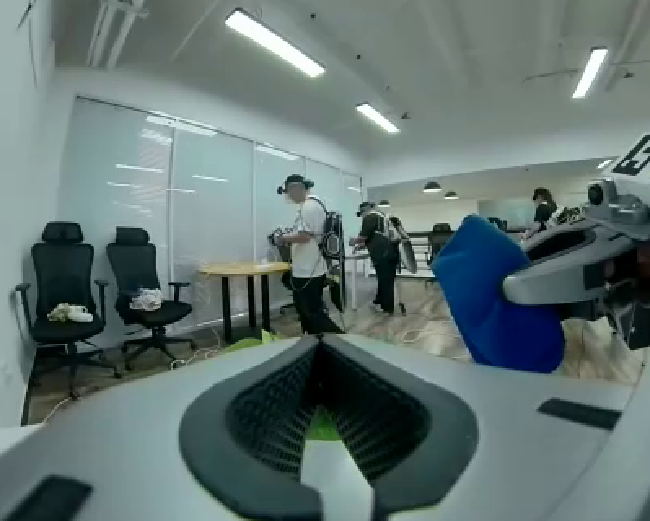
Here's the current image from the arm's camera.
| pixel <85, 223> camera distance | 1.6 metres |
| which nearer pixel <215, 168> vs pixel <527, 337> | pixel <527, 337> |
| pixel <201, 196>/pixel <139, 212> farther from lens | pixel <201, 196> |
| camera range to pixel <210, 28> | 1.8 metres |
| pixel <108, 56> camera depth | 1.3 metres |
